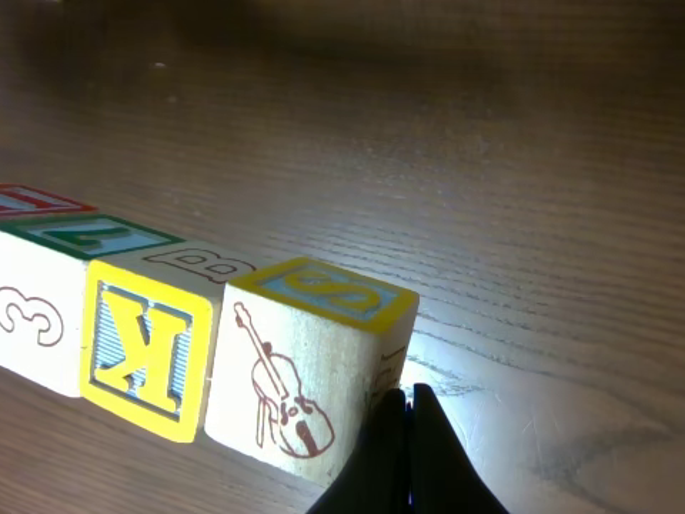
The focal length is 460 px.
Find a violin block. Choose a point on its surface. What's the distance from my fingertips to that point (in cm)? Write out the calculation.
Where the fingertips would meet: at (394, 425), depth ≈ 9.5 cm
Violin block: at (301, 374), depth ≈ 8.1 cm
Forward = object depth − fingertip depth = 8.1 − 9.5 = -1.4 cm
Right of the fingertips ≈ -1.6 cm
Down from the fingertips ≈ -1.4 cm
Total distance = √(forward² + right² + down²) = √((-1.4)² + (-1.6)² + (-1.4)²) = 2.5 cm
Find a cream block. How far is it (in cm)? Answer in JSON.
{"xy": [27, 321], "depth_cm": 10.0}
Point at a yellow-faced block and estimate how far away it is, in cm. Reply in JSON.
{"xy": [144, 343], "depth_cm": 9.1}
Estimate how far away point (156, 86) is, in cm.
23.2
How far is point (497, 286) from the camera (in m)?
0.211
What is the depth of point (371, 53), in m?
0.204
